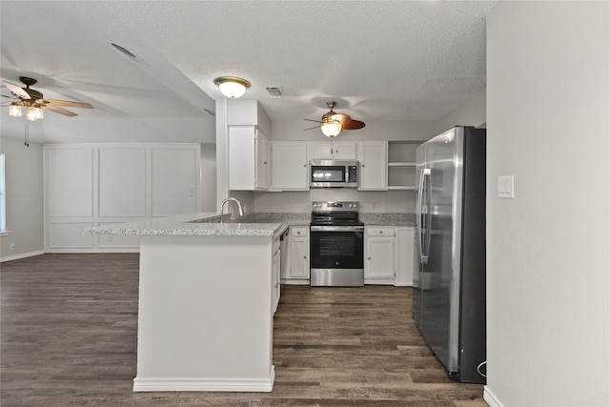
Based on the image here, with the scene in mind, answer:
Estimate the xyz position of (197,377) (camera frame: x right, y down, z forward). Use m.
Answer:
(-0.67, 1.10, 2.03)

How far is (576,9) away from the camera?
1.26 m

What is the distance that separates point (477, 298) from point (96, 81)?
4315 mm

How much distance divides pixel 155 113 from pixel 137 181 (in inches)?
81.8

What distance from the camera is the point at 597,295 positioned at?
118 centimetres

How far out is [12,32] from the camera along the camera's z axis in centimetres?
254

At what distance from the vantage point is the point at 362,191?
498 cm

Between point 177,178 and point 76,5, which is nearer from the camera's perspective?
point 76,5

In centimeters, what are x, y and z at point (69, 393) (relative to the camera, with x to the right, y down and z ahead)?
(-146, 117, 200)

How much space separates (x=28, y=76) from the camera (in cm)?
355

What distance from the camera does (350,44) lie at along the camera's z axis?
7.75 feet

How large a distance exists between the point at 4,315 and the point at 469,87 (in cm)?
525

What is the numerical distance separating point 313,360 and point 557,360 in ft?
4.95

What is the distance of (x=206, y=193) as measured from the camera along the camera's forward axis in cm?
670

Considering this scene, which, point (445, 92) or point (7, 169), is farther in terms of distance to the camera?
point (7, 169)

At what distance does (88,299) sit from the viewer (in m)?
3.79

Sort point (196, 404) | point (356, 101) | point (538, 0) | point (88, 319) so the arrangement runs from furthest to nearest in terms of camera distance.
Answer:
point (356, 101) → point (88, 319) → point (196, 404) → point (538, 0)

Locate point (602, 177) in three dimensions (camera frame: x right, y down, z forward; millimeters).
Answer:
(1068, -92, 1156)

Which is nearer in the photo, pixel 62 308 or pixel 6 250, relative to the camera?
pixel 62 308

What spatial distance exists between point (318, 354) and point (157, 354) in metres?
1.15

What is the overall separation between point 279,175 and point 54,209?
5.15 m

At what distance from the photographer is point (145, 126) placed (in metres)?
5.77

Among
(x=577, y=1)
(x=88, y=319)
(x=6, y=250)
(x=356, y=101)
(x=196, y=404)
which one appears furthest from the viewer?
(x=6, y=250)
